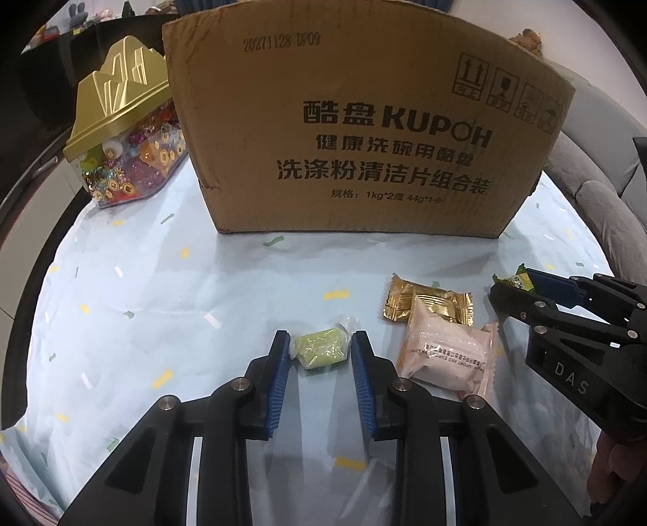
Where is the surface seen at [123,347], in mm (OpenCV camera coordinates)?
(-132, 48, 123)

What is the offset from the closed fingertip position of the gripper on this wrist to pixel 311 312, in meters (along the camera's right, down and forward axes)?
(-0.005, -0.013, 0.011)

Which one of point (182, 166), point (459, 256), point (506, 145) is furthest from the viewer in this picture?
point (182, 166)

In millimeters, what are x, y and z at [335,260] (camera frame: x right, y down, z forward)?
(10, -10, 162)

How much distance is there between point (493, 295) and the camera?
13.9 centimetres

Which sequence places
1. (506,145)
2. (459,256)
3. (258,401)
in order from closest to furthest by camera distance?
(258,401) → (506,145) → (459,256)

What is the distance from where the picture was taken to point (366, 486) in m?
0.088

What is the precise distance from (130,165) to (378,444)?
1.003ft

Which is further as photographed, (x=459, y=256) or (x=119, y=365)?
(x=459, y=256)

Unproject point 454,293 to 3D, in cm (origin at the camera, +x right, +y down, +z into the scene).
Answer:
(8.6, 1.2, 14.3)

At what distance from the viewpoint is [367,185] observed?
0.454ft

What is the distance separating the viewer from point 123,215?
196mm

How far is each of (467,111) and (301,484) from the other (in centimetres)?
20.3

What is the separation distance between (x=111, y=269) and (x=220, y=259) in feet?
0.366

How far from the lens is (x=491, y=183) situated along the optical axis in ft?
0.416

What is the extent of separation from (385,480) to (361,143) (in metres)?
0.172

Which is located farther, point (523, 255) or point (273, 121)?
point (523, 255)

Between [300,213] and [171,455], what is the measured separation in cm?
14.7

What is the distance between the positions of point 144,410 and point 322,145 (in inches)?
7.08

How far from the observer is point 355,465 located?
0.311 feet

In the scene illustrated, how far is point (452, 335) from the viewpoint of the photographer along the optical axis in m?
0.108

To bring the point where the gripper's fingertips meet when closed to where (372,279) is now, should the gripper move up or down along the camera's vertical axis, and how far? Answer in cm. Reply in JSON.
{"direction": "up", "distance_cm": 3.2}

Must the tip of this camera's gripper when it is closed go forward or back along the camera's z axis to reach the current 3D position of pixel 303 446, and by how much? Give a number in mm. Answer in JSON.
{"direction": "back", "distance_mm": 30}

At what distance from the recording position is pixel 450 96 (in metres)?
0.085

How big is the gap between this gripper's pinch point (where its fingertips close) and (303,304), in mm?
25

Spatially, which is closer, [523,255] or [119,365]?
[119,365]

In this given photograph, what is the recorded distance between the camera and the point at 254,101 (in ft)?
0.306
